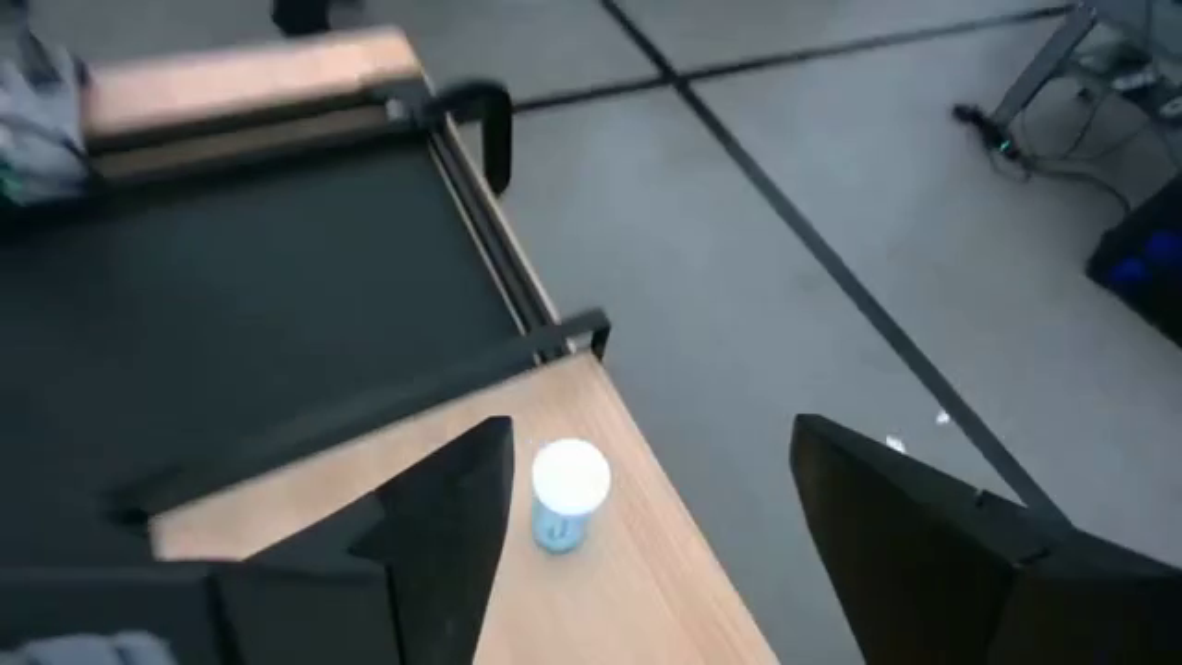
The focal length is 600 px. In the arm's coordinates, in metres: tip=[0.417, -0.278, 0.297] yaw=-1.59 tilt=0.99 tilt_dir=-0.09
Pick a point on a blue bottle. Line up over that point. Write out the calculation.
Blue bottle: at (569, 494)
Spot straight below the gripper: (576, 612)
Offset right in the image ≈ -0.008 m
Offset up in the image ≈ 0.025 m
Image right, in the arm's axes = (cos(yaw), sin(yaw)) = (cos(-1.59), sin(-1.59)) = (-0.019, -1.000)
Image up, in the arm's axes = (-sin(yaw), cos(yaw)) = (1.000, -0.019)
Move = offset right · image right + offset up · image up = -0.008 · (-0.019, -1.000) + 0.025 · (1.000, -0.019) = (0.025, 0.008) m
New position = tip + move = (0.417, -0.278) + (0.025, 0.008) = (0.442, -0.270) m
Distance to move = √(0.025² + 0.008²) = 0.026 m
Already lined up (within 0.02 m)? 0.026 ≥ 0.02, so no
